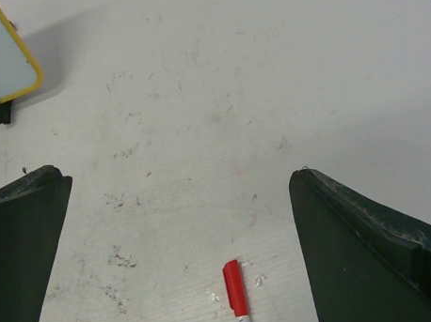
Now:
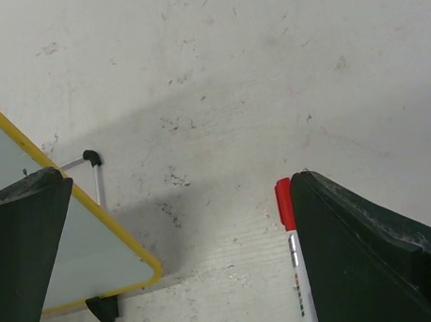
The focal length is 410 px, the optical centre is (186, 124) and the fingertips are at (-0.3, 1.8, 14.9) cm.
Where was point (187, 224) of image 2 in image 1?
[132, 310]
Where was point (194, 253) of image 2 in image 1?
out of view
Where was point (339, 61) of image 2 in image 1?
[281, 141]
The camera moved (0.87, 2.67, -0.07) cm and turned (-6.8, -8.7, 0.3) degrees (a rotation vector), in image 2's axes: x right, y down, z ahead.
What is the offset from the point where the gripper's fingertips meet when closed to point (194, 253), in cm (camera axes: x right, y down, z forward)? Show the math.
Match in image 1: out of view, so can't triangulate
Estimated depth ~ 35.7 cm
Right of the camera ~ 0.7 cm
Down from the camera ~ 11.4 cm
From the fingertips = (right, down, depth) - fingertips = (0.7, 11.4, 35.7) - (-0.3, 1.8, 14.9) = (1.0, 9.6, 20.8) cm
Between the fingers? no
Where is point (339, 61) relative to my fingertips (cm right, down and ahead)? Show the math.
Match in image 1: (281, 141)
Lens distortion: small
Without the rotation = (281, 141) rotated by (6.8, 8.7, -0.3) degrees = (350, 91)
Disparity in y = 91 - 61 = 30 px
Pixels from centre = 91 - 124 = -33 px
Depth = (focal length * move down - pixels from centre * move ahead) / disparity = (410 * 2.67 - (-33) * (-0.07)) / 30 = (1094.7 - 2.31) / 30 = 1092.39 / 30 = 36.4 cm
Right of the camera = (x - centre x) * depth / focal length = (339 - 186) * 36.4 / 410 = 13.6 cm
Down from the camera = (y - centre y) * depth / focal length = (61 - 124) * 36.4 / 410 = -5.6 cm
From the fingertips = (right, down, depth) - fingertips = (13.6, -5.6, 36.4) - (-0.3, 1.8, 14.9) = (13.9, -7.4, 21.5) cm
Between the fingers? no
